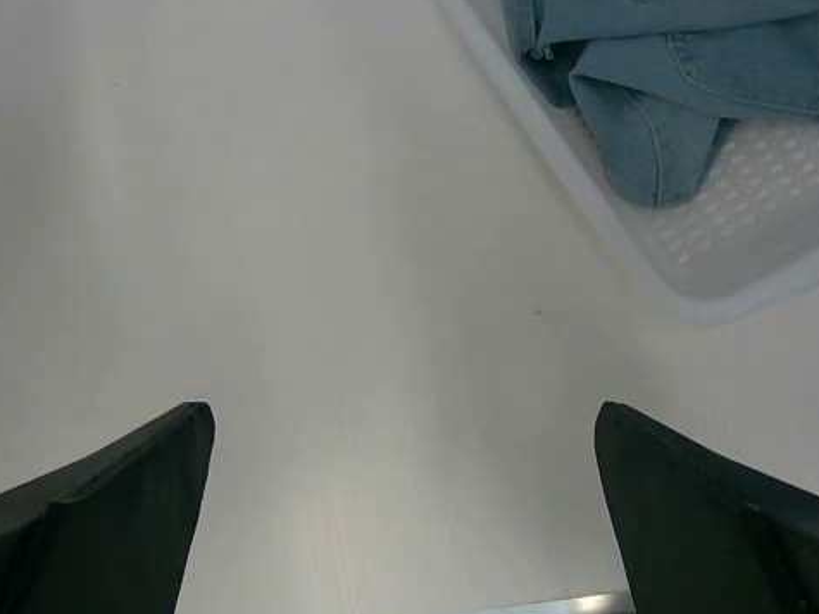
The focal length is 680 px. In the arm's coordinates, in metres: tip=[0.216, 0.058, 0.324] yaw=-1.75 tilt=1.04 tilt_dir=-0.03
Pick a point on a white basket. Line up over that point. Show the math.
White basket: pixel (800, 202)
Going straight down, the gripper lands at: (526, 427)
Gap right in the image ≈ 0.178 m
Gap up in the image ≈ 0.139 m
Image right, in the arm's axes = (cos(yaw), sin(yaw)) = (cos(-1.75), sin(-1.75)) = (-0.178, -0.984)
Image up, in the arm's axes = (-sin(yaw), cos(yaw)) = (0.984, -0.178)
Move = gap right * image right + gap up * image up = 0.178 * (-0.178, -0.984) + 0.139 * (0.984, -0.178) = (0.105, -0.200) m
Target = tip + move = (0.216, 0.058) + (0.105, -0.200) = (0.321, -0.142) m
Distance to move = sqrt(0.105^2 + (-0.200)^2) = 0.226 m
Lined up to begin with (within 0.02 m)? 0.226 >= 0.02, so no
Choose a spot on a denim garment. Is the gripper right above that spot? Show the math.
Denim garment: pixel (676, 23)
Going straight down, the gripper lands at: (526, 427)
Gap right in the image ≈ 0.101 m
Gap up in the image ≈ 0.230 m
Image right, in the arm's axes = (cos(yaw), sin(yaw)) = (cos(-1.75), sin(-1.75)) = (-0.178, -0.984)
Image up, in the arm's axes = (-sin(yaw), cos(yaw)) = (0.984, -0.178)
Move = gap right * image right + gap up * image up = 0.101 * (-0.178, -0.984) + 0.230 * (0.984, -0.178) = (0.208, -0.140) m
Target = tip + move = (0.216, 0.058) + (0.208, -0.140) = (0.424, -0.082) m
Distance to move = sqrt(0.208^2 + (-0.140)^2) = 0.251 m
Lined up (within 0.02 m)? 0.251 >= 0.02, so no
